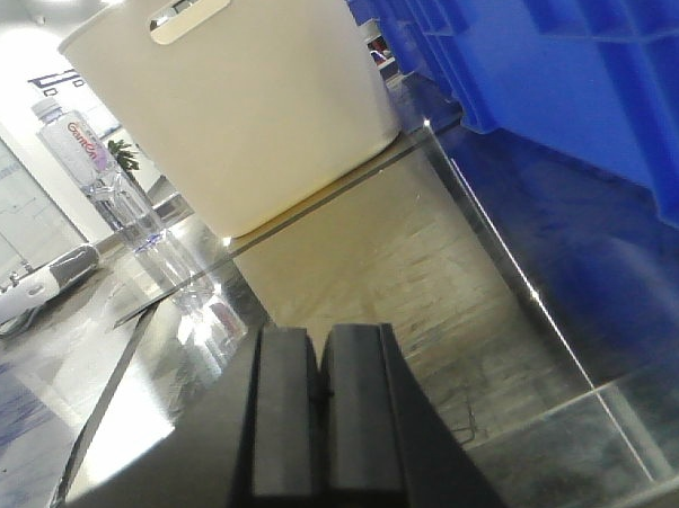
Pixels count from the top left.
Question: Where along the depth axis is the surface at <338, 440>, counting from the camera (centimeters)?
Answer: About 8.0 cm.

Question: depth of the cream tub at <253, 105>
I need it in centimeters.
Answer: About 49.1 cm.

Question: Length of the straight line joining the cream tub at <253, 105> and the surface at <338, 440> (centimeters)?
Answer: About 44.8 cm.

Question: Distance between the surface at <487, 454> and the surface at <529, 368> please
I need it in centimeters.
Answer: About 3.8 cm.

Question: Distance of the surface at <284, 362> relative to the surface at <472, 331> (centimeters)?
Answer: About 16.1 cm.

